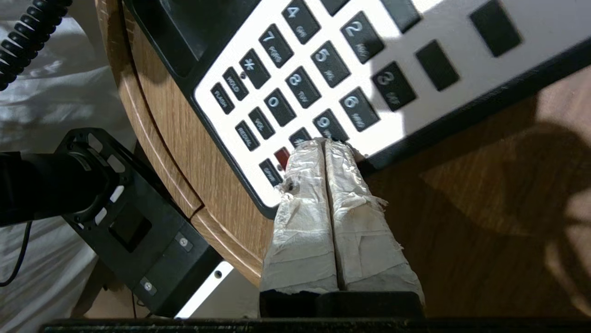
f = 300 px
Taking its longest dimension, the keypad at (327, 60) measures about 14 mm.
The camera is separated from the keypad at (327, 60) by 109 mm.
